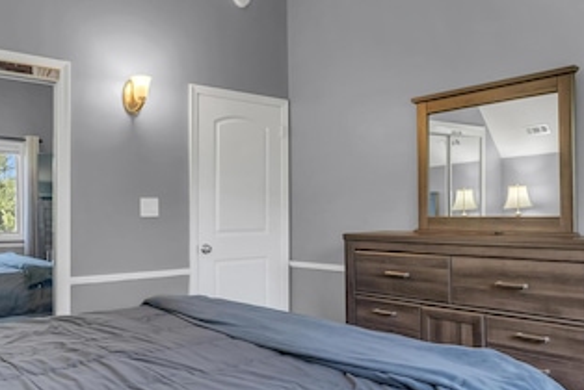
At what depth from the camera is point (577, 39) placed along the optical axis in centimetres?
276

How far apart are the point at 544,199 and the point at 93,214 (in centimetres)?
259

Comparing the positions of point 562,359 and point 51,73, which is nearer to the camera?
point 562,359

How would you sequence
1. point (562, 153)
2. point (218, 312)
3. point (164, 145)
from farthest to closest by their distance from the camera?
point (164, 145), point (562, 153), point (218, 312)

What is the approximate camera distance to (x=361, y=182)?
3859 mm

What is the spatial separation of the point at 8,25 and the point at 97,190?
104cm

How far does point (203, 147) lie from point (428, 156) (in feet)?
5.15

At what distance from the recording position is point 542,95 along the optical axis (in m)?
2.80

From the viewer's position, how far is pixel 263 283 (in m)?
4.23

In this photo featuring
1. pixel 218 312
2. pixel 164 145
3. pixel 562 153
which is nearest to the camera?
pixel 218 312

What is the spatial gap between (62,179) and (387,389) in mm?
2654

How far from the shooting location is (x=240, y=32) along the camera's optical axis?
4.19 metres

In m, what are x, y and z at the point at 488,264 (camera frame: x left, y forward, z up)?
(-0.92, 2.54, -0.33)

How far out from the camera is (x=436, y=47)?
3.43 metres

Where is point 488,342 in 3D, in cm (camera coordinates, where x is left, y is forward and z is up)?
(-91, 253, -69)

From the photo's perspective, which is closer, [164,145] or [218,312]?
[218,312]

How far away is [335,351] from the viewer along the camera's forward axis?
1.54 m

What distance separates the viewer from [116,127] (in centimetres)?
359

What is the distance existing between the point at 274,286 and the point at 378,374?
117 inches

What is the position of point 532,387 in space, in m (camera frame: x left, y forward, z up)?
(-0.61, 1.37, -0.49)

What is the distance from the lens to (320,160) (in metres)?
4.18

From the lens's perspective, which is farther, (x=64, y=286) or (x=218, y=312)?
(x=64, y=286)

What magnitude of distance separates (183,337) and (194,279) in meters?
2.01
